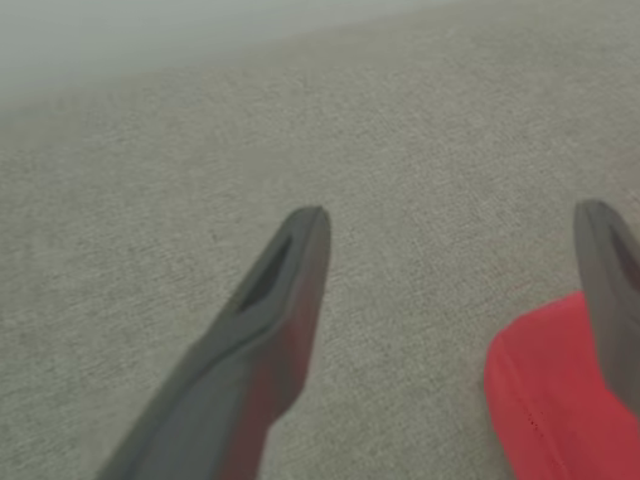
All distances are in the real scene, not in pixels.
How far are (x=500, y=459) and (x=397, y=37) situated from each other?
29.0 cm

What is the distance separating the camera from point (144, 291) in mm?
278

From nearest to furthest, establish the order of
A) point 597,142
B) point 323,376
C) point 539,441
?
point 539,441 < point 323,376 < point 597,142

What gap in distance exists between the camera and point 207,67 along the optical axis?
407 millimetres

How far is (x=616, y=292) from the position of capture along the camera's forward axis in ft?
0.257

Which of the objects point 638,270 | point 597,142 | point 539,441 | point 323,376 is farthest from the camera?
point 597,142

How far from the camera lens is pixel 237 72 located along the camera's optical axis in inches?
15.61

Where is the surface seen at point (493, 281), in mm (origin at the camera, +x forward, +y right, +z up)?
(258, 72, -18)

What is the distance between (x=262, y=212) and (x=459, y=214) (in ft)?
0.297

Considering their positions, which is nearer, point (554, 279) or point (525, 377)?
point (525, 377)

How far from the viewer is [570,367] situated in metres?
0.193

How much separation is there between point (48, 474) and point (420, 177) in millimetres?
185

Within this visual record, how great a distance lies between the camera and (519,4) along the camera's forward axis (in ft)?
1.399

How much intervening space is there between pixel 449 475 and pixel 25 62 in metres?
0.479

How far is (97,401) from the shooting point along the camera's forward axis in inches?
9.80

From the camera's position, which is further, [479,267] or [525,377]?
[479,267]

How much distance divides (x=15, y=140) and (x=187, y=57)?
241 millimetres

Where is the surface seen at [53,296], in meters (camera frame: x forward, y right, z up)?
(0.283, -0.105, -0.022)

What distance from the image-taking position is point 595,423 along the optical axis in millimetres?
185

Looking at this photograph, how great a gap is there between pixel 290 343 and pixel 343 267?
18.7cm

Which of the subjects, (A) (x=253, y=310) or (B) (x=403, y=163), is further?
(B) (x=403, y=163)

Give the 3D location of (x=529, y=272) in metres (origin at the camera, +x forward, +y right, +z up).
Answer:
(0.259, 0.089, -0.015)

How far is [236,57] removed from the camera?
0.415m
